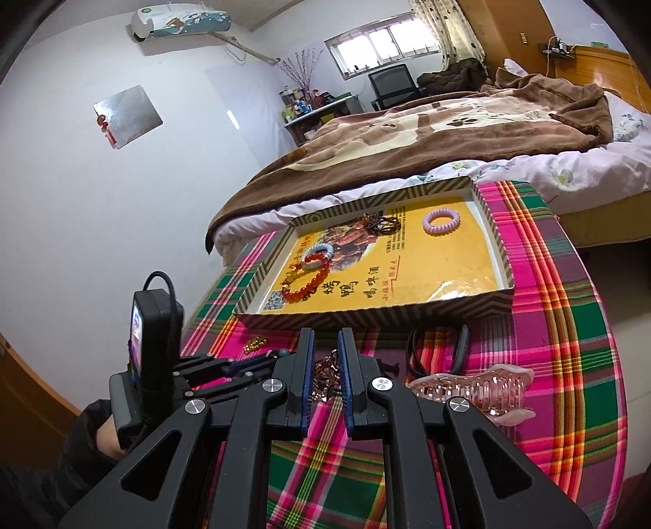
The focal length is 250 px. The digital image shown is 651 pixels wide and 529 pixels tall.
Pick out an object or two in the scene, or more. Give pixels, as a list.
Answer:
- rose-gold chain [326,369]
- clear pink clip [481,387]

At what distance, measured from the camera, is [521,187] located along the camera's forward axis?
293 mm

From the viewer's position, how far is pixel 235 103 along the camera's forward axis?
1.79 metres

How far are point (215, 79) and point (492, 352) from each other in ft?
8.03

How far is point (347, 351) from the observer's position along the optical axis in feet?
0.32

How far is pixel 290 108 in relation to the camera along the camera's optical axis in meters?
2.35

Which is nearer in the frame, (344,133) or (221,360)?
(221,360)

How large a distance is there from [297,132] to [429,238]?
259.8 centimetres

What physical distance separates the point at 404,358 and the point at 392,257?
0.453 ft

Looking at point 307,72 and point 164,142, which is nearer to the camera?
point 164,142

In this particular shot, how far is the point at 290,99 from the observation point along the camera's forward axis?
2.38 m

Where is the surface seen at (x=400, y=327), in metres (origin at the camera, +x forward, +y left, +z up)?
(0.232, -0.073, -0.061)

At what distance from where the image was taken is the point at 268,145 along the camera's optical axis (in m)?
2.13

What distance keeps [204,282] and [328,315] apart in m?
1.45

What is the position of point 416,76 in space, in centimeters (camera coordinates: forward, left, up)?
(189.2, -92.1, 191.2)

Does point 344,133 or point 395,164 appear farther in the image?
point 344,133

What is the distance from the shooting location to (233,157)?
1763 mm

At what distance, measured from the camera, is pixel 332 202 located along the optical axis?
684 mm
